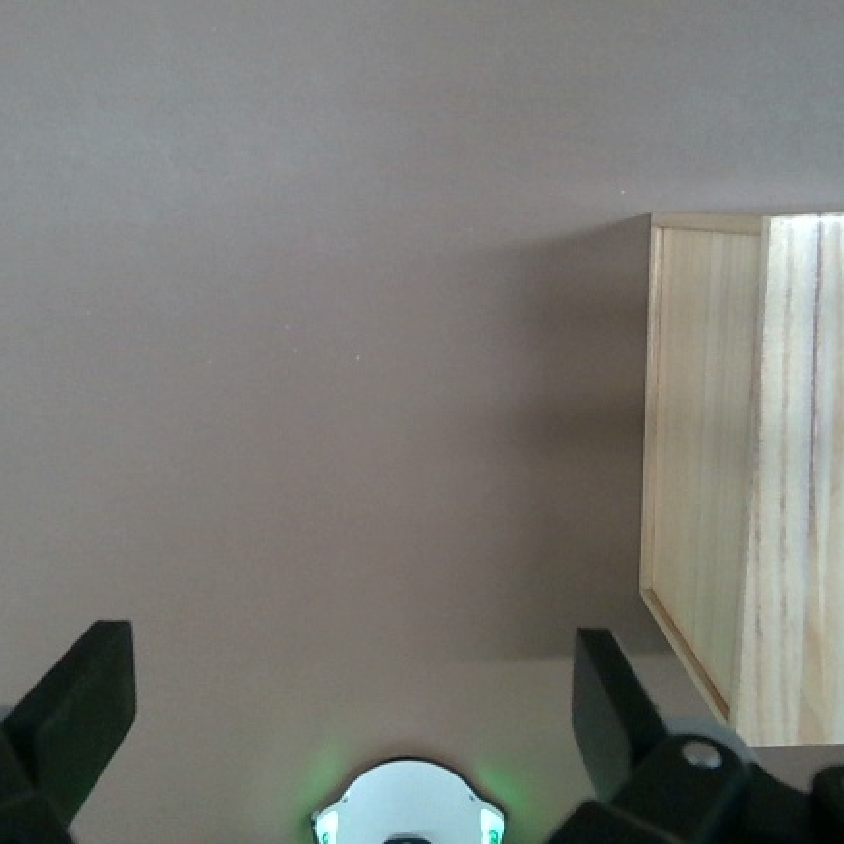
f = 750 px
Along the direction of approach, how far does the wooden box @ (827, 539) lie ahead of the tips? 28.6 centimetres
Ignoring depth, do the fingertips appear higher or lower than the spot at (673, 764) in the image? Higher
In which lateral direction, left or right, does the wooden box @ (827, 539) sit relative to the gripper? Right
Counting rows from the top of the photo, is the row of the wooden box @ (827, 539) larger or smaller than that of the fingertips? Smaller
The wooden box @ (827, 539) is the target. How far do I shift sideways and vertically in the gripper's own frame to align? Right: 26.9 centimetres, down: 5.5 centimetres
